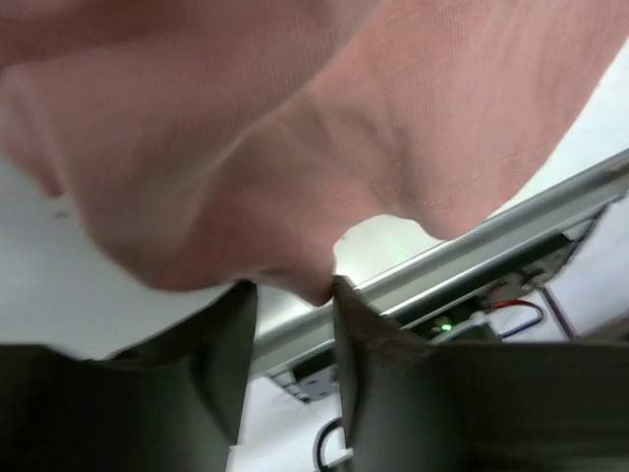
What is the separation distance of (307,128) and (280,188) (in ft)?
0.065

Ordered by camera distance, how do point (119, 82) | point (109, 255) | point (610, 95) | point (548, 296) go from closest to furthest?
point (119, 82)
point (109, 255)
point (610, 95)
point (548, 296)

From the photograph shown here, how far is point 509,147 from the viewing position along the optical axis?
0.109m

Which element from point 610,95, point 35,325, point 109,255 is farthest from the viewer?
point 610,95

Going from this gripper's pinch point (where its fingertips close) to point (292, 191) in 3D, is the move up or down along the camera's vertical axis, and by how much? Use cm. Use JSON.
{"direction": "up", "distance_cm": 3.0}

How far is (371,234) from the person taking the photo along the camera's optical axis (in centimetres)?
15.6

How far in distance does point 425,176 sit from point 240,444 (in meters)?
0.309

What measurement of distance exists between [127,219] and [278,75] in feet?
0.142

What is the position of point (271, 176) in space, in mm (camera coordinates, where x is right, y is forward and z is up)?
(-9, 103, 17)

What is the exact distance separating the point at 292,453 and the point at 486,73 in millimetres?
486

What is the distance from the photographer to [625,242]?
12.76 inches

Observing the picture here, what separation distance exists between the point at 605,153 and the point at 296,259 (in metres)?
0.168

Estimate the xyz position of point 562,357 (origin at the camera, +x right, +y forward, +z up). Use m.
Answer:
(0.022, 0.033, -0.010)

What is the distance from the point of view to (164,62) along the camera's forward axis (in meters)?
0.063

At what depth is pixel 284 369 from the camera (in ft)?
0.767

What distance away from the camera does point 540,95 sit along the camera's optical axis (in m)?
0.101

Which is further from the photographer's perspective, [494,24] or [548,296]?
[548,296]

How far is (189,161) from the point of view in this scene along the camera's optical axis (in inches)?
2.90

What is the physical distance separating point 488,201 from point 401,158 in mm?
38

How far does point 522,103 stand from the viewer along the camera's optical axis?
0.101m

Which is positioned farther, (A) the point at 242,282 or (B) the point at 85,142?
(A) the point at 242,282

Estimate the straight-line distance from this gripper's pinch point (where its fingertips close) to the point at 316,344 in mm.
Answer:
93

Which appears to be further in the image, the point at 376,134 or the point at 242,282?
the point at 242,282

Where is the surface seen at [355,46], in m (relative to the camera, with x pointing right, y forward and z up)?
(0.010, 0.078, 0.039)

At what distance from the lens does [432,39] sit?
3.10 inches

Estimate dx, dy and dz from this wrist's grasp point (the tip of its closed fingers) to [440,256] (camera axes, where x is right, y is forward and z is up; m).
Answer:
(0.087, 0.086, 0.007)

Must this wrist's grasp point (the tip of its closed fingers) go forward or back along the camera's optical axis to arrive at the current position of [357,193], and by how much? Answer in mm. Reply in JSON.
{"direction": "back", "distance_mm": 30}
